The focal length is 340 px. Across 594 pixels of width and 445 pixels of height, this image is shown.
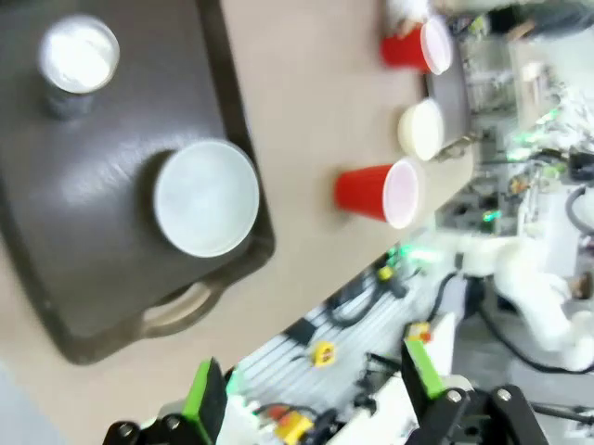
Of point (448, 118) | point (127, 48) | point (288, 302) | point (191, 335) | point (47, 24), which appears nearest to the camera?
point (47, 24)

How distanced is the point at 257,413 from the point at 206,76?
27.05 inches

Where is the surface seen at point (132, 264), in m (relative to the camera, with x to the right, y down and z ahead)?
(-0.168, 0.037, 0.331)

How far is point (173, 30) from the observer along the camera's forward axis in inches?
12.12

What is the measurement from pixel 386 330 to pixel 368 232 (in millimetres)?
708

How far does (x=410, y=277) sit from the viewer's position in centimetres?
121.6

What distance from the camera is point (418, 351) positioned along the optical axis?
11.5 cm

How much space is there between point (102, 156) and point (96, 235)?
0.256ft

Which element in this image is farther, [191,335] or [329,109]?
[329,109]

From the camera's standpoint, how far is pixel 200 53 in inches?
13.27

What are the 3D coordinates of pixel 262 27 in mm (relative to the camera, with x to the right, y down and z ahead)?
(-39, -283, 411)

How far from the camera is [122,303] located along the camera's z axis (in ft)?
1.08

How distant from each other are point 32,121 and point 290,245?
1.328ft

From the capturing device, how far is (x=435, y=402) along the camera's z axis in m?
0.09

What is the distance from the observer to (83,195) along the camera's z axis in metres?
0.28

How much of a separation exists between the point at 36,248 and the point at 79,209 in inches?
2.27

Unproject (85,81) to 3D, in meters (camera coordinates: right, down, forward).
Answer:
(-0.131, -0.096, 0.174)

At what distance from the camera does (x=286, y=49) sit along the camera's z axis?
0.46m

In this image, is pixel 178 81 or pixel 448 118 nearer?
pixel 178 81

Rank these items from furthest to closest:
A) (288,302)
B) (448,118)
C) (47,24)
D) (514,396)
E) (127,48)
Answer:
(448,118), (288,302), (127,48), (47,24), (514,396)

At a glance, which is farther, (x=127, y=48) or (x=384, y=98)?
(x=384, y=98)

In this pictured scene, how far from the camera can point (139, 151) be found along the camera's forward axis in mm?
315

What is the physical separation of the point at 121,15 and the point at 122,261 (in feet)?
0.85
